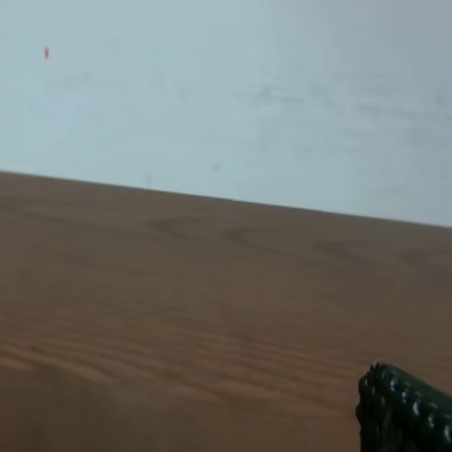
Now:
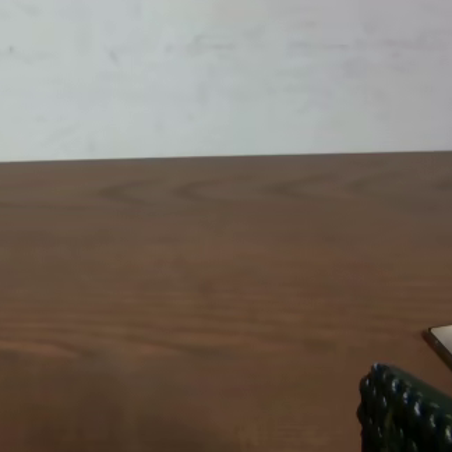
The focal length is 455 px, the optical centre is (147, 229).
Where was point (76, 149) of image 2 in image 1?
[131, 177]
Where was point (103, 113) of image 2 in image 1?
[164, 147]
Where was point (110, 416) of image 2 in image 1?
[142, 450]
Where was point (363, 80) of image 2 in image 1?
[427, 151]
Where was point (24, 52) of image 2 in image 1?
[99, 79]
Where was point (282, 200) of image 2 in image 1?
[330, 258]
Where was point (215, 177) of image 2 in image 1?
[265, 225]
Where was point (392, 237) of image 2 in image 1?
[441, 315]
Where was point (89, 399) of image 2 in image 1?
[123, 429]
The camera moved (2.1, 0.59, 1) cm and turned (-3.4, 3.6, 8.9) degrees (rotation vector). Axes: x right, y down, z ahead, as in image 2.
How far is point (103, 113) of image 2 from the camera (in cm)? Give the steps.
Same point in image 1: (164, 147)
Lens distortion: small
Without the rotation = (164, 147) rotated by (3.4, -3.6, -8.9) degrees = (120, 119)
Disparity in x = 120 - 103 = 17 px
Pixels from centre = 120 - 147 = -27 px
Depth = (focal length * move right - pixels from centre * move ahead) / disparity = (455 * 2.1 - (-27) * 1) / 17 = (955.5 - (-27)) / 17 = 982.5 / 17 = 57.8 cm
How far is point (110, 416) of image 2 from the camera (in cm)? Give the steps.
Same point in image 1: (142, 450)
Lens distortion: small
Without the rotation = (142, 450) rotated by (3.4, -3.6, -8.9) degrees = (145, 418)
Disparity in x = 145 - 110 = 35 px
Pixels from centre = 145 - 147 = -2 px
Depth = (focal length * move right - pixels from centre * move ahead) / disparity = (455 * 2.1 - (-2) * 1) / 35 = (955.5 - (-2)) / 35 = 957.5 / 35 = 27.4 cm
